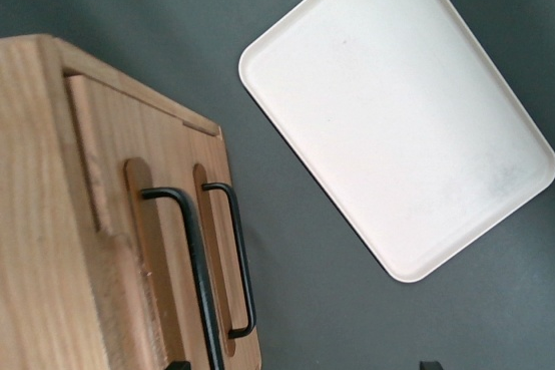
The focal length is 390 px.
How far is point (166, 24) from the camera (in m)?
0.50
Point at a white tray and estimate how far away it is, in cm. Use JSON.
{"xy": [386, 95], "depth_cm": 50.5}
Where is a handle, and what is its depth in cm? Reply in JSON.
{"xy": [214, 186], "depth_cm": 39.9}
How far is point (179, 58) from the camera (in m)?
0.50
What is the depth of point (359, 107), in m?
0.51
